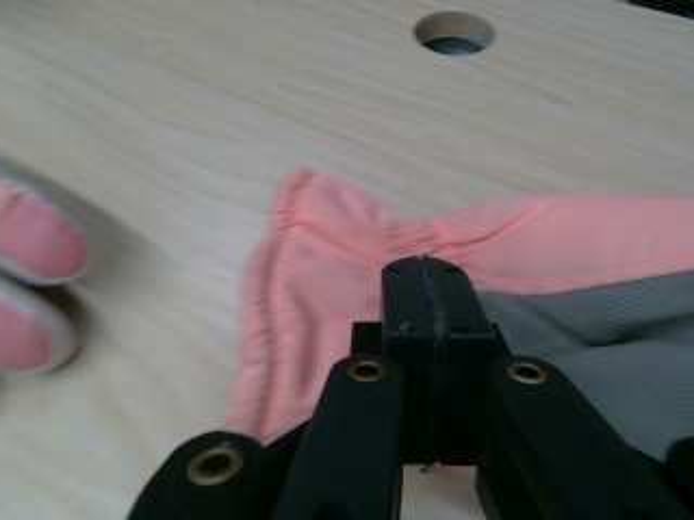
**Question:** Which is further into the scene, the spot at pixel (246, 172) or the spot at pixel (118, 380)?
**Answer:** the spot at pixel (246, 172)

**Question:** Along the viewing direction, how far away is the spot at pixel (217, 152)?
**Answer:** 0.237 meters

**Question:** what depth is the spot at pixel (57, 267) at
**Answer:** 0.167 meters

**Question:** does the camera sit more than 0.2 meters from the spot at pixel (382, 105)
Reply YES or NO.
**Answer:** YES

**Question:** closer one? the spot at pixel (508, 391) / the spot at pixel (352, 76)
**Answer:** the spot at pixel (508, 391)

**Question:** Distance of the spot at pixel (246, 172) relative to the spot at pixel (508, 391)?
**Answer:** 0.187 meters

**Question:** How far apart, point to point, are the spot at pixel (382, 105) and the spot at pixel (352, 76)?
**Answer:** 0.030 meters

